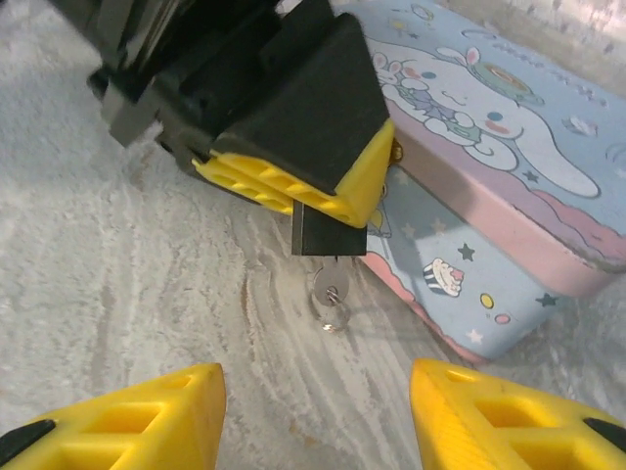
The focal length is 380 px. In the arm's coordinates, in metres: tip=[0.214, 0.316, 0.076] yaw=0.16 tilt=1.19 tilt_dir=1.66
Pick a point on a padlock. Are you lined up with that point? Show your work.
Padlock: at (330, 234)
Going straight down, the gripper lands at: (294, 443)
Offset right in the picture ≈ 0.008 m
Offset up in the picture ≈ 0.063 m
Picture right, in the arm's axes = (cos(yaw), sin(yaw)) = (cos(0.16), sin(0.16)) = (0.987, 0.159)
Picture up, in the arm's axes = (-sin(yaw), cos(yaw)) = (-0.159, 0.987)
Move = offset right × picture right + offset up × picture up = 0.008 × (0.987, 0.159) + 0.063 × (-0.159, 0.987) = (-0.002, 0.063) m
New position = tip + move = (0.214, 0.316) + (-0.002, 0.063) = (0.212, 0.379) m
Distance to move = √((-0.002)² + 0.063²) = 0.063 m
Lined up (within 0.02 m)? 0.063 ≥ 0.02, so no
